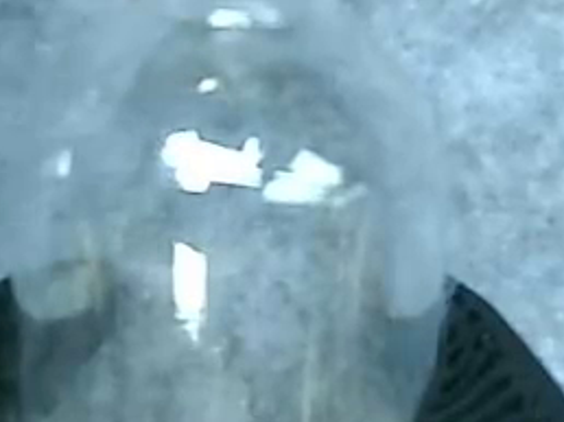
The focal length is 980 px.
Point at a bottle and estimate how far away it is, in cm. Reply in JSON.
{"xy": [232, 283], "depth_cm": 11.1}
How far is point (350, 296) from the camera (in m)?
0.111
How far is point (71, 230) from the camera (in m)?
0.112
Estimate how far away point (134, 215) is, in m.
0.109
